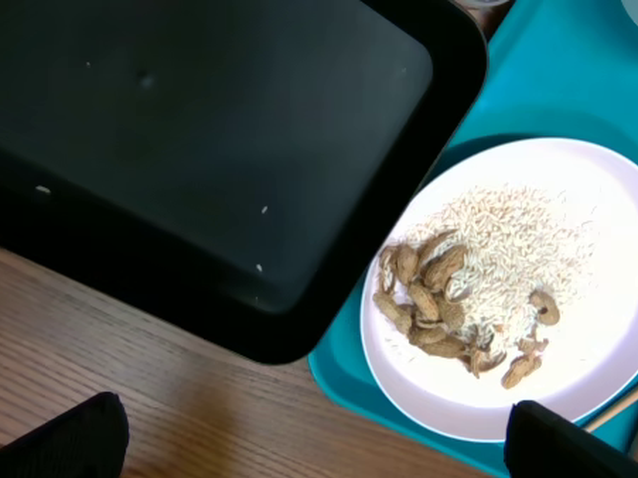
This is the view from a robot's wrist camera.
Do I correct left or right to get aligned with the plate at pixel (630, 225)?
right
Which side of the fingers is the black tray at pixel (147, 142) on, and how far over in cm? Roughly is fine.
left: 9
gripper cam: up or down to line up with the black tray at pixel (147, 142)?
up
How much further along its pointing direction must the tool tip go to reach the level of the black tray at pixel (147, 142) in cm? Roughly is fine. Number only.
16
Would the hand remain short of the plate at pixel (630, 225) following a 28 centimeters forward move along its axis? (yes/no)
no
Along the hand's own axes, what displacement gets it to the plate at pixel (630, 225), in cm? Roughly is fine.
right: 18, then down: 3, then forward: 17
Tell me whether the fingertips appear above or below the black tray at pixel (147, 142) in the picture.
below
